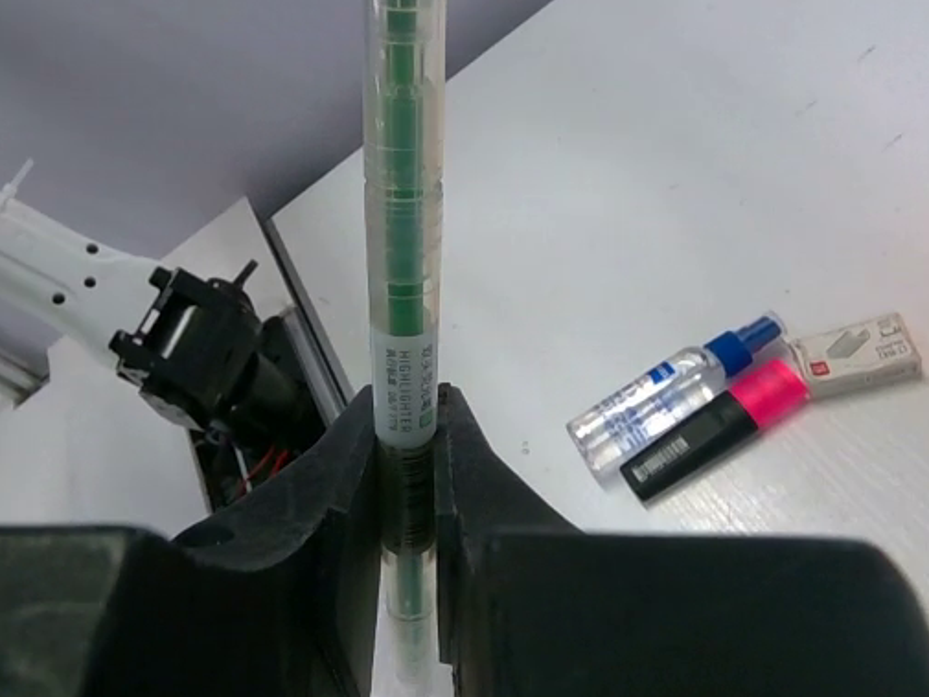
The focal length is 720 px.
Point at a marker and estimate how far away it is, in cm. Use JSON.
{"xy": [773, 390], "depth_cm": 37.8}
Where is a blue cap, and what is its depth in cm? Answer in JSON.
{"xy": [736, 348], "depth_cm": 39.2}
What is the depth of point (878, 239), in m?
0.41
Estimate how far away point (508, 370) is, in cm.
48.2
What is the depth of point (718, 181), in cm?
48.7
